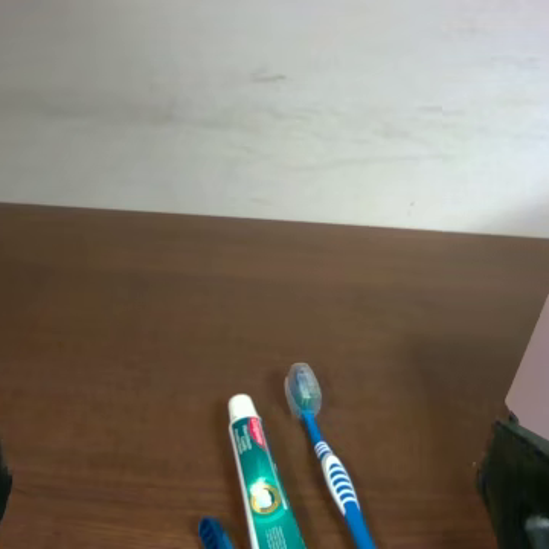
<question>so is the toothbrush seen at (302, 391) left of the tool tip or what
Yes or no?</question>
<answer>No</answer>
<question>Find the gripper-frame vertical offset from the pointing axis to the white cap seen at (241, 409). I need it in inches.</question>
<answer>down by 5</answer>
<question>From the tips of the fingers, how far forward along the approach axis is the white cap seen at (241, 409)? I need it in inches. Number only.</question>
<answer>7</answer>
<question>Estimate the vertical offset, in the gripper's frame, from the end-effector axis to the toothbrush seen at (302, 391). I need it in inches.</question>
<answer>down by 6</answer>
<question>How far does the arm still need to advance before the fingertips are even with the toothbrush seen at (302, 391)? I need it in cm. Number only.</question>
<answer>19</answer>
